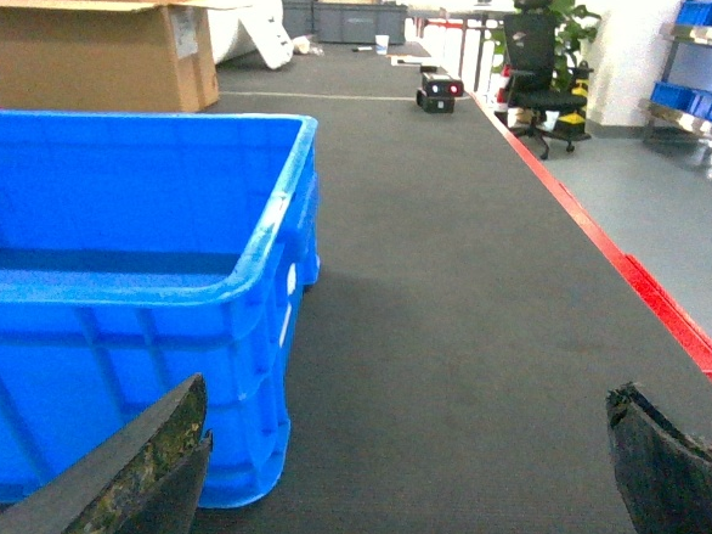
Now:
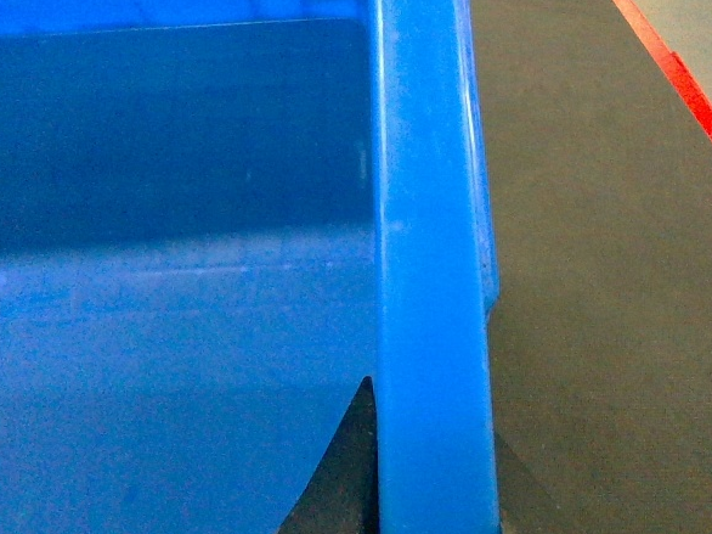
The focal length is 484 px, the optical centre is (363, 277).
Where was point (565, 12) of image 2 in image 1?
[483, 159]
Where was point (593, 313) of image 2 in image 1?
[475, 313]
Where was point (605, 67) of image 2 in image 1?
[508, 188]
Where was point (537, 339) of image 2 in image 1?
[428, 326]
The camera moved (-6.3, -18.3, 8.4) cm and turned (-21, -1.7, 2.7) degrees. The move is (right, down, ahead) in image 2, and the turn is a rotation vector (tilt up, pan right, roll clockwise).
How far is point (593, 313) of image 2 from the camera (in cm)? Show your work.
In image 1: (475, 313)
Lens distortion: small
Without the rotation = (475, 313) rotated by (21, 1.7, -2.7) degrees = (493, 125)
Parallax in y = 125 − 313 = -188 px
Pixels from centre = 125 − 277 = -152 px
Depth = (focal length × move down − pixels from centre × move ahead) / parallax = (484 × (-18.3) − (-152) × 8.4) / (-188) = (-8857.2 − (-1276.8)) / (-188) = -7580.4 / (-188) = 40.3 cm
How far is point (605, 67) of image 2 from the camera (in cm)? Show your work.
In image 1: (508, 188)
Lens distortion: small
Without the rotation = (508, 188) rotated by (21, 1.7, -2.7) degrees = (538, -30)
Parallax in y = -30 − 67 = -97 px
Pixels from centre = -30 − 277 = -307 px
Depth = (focal length × move down − pixels from centre × move ahead) / parallax = (484 × (-18.3) − (-307) × 8.4) / (-97) = (-8857.2 − (-2578.8)) / (-97) = -6278.4 / (-97) = 64.7 cm
